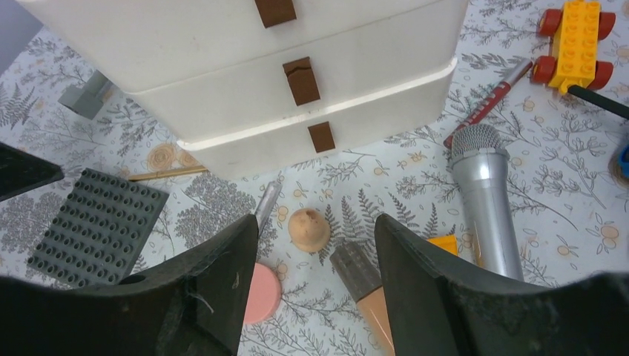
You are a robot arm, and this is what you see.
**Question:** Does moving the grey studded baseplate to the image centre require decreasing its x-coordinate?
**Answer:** no

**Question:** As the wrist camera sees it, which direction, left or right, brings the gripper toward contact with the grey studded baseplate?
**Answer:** left

